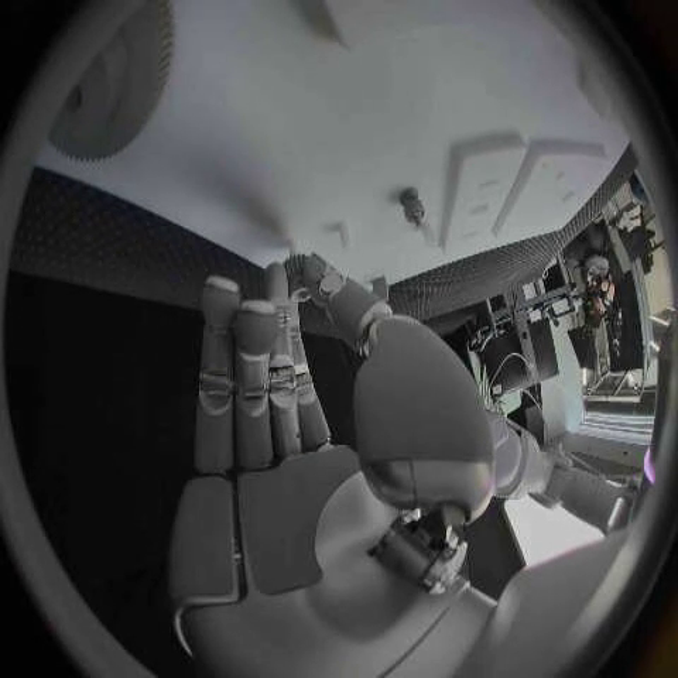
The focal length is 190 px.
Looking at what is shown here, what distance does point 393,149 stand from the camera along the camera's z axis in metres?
0.08

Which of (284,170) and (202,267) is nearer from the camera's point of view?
(284,170)

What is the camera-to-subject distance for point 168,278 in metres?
0.13

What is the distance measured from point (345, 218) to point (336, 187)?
0.03 meters

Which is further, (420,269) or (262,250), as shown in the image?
(420,269)

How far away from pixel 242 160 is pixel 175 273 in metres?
0.12

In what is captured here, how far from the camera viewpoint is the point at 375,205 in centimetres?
11.9

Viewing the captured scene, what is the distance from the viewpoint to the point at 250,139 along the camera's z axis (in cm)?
6.3

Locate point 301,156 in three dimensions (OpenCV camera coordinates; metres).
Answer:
(-0.016, -0.073, 0.078)

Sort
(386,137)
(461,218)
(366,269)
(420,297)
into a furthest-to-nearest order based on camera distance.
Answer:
(420,297) > (366,269) > (461,218) > (386,137)

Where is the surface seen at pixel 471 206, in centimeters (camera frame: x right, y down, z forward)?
(10.8, -8.3, 11.3)

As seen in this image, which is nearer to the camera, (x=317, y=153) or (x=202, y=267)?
(x=317, y=153)

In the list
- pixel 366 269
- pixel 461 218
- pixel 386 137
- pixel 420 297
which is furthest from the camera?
pixel 420 297

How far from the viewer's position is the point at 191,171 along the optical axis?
64 mm

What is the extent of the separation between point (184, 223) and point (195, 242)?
0.02m

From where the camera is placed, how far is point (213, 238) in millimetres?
109

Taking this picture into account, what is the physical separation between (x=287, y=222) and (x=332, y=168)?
45mm

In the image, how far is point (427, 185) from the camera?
104mm

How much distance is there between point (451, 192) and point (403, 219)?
42 millimetres

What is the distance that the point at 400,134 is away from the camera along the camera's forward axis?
2.83 inches

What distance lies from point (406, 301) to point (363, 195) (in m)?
0.28

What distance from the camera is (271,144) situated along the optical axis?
69 mm

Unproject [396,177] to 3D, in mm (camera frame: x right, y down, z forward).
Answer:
(39, -79, 97)
